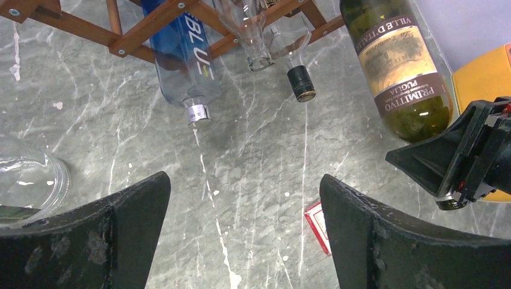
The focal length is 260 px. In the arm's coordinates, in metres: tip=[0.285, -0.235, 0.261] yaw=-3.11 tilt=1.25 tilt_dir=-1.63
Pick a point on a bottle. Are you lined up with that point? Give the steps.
Bottle: pixel (405, 81)
Spot straight below the gripper: (204, 214)
Error right in the picture: about 0.186 m
Error up in the picture: about 0.129 m
Picture right, in the arm's axes = (cos(yaw), sin(yaw)) = (cos(-3.11), sin(-3.11)) = (-1.000, -0.032)
Picture up, in the arm's axes = (-sin(yaw), cos(yaw)) = (0.032, -1.000)
Move = error right * picture right + error up * picture up = 0.186 * (-1.000, -0.032) + 0.129 * (0.032, -1.000) = (-0.182, -0.135) m
New position = tip + move = (0.285, -0.235) + (-0.182, -0.135) = (0.103, -0.370) m
Distance to move = sqrt((-0.182)^2 + (-0.135)^2) = 0.227 m
Lined up (within 0.02 m)? 0.227 >= 0.02, so no
